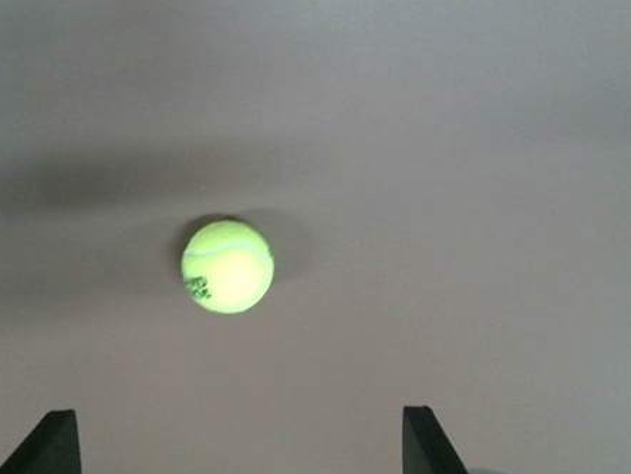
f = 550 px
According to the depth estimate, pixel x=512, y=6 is 38.2 centimeters from the camera.
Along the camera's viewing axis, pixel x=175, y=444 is 52.4 centimeters out.
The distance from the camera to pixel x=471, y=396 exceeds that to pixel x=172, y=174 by 14.8 centimeters.
